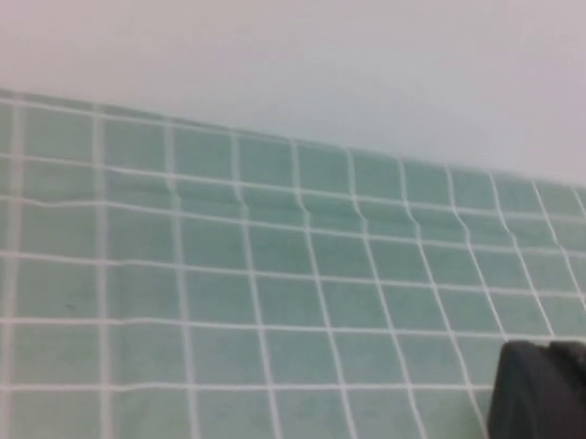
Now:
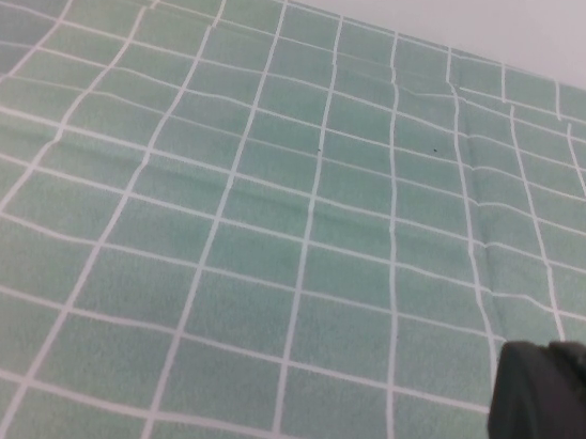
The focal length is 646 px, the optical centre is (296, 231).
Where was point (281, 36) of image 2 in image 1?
out of view
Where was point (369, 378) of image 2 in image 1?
out of view
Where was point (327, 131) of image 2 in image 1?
out of view
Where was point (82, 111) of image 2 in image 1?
out of view
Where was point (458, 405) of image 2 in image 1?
out of view
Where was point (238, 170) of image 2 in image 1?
out of view
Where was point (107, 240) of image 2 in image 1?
out of view
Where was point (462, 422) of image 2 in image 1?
out of view
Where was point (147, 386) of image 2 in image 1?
out of view
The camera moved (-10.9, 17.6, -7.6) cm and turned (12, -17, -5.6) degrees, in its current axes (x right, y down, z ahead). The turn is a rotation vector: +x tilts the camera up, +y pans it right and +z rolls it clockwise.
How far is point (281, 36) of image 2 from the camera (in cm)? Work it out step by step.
Same point in image 1: out of view, so can't triangulate
Estimated depth ~ 46.3 cm
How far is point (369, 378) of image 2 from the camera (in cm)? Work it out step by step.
Same point in image 1: out of view, so can't triangulate
Estimated depth ~ 27.8 cm
